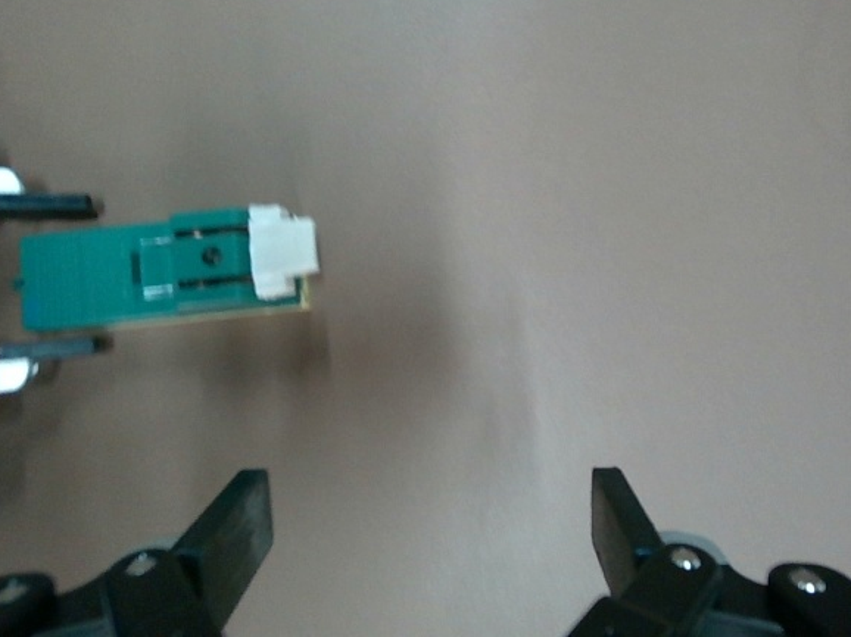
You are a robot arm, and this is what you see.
What's the actual width across the load switch @ (x=168, y=267)? In centimetres, please. around 4.3 cm
In this picture, how far from the camera is the load switch @ (x=168, y=267)? In centimetres, please. around 24.9 cm
